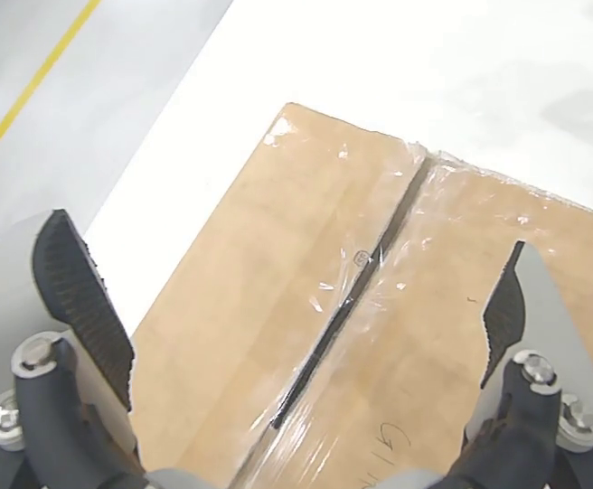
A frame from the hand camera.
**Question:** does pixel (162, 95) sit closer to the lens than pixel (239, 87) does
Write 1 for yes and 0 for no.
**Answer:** 0

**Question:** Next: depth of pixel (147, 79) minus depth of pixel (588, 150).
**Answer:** 133.1 centimetres

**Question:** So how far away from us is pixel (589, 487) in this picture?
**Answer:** 7.5 centimetres

